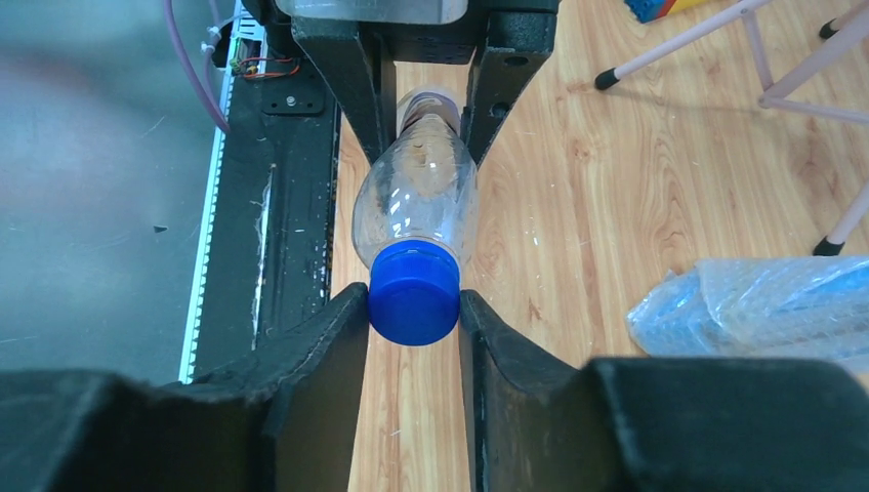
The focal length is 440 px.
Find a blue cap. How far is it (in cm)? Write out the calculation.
Position in the image: (414, 269)
Endpoints: (412, 345), (416, 240)
Apparent span = sqrt((416 - 412)**2 + (345 - 240)**2) = 105 px
True span ~ 3.4 cm
Distance from the camera = focal length * true span / apparent span = 440 * 3.4 / 105 = 14.2 cm
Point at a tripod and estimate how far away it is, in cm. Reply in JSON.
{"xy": [845, 30], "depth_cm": 40.5}
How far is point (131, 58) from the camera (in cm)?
51.4
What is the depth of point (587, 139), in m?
0.508
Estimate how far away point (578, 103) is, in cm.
52.4
